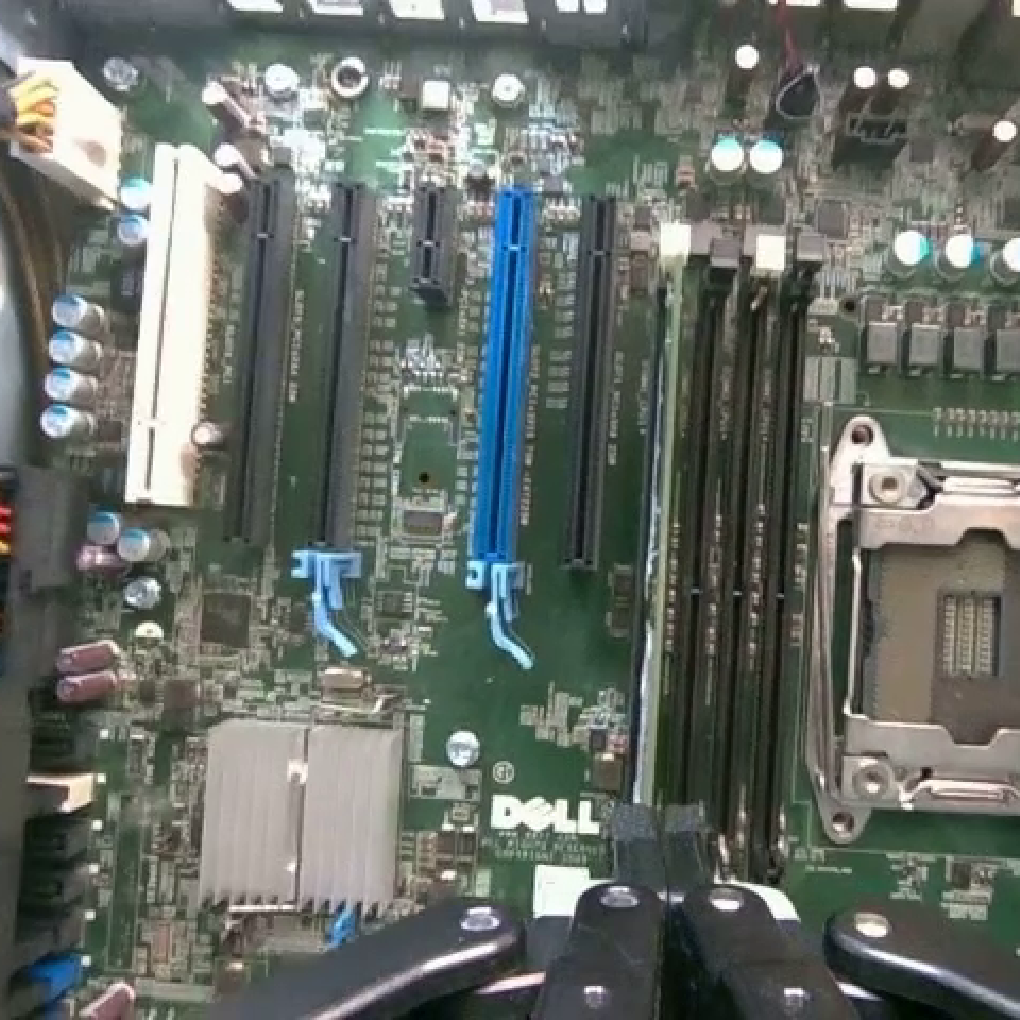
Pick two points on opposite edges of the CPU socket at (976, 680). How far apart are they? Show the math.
Actual size ≈ 8.4 cm
Edges: (969, 813), (988, 463)
Size in the image = √((988 - 969)² + (813 - 463)²) = 351 px
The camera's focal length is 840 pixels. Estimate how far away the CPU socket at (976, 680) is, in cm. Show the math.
Depth = focal length × actual size / size in the image = 840 × 8.4 / 351 = 20.1 cm
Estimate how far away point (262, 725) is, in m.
0.200
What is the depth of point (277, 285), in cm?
20.3
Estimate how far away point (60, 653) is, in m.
0.200
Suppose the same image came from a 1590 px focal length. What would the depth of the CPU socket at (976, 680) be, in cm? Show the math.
Depth = focal length × actual size / size in the image = 1590 × 8.4 / 351 = 38.1 cm
